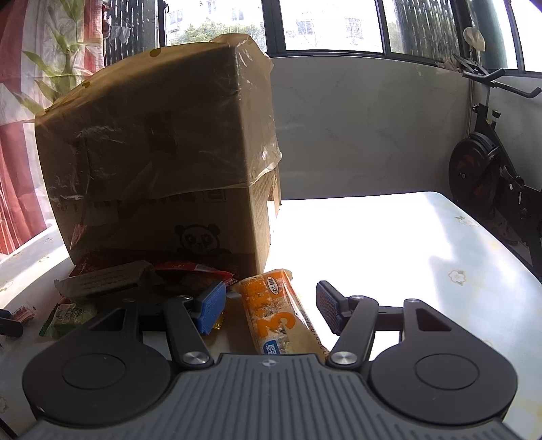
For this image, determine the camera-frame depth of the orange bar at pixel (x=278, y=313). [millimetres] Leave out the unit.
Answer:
160
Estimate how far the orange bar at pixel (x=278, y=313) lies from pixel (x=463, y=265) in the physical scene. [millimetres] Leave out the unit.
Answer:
213
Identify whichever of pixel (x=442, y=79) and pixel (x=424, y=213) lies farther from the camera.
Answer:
pixel (x=442, y=79)
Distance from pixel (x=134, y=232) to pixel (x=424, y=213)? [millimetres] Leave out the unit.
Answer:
400
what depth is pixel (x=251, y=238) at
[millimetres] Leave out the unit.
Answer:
217
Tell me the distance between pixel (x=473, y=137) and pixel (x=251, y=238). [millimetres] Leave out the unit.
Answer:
1508
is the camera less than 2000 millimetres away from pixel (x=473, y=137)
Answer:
Yes.
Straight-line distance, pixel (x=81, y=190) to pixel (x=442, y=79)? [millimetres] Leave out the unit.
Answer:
1872
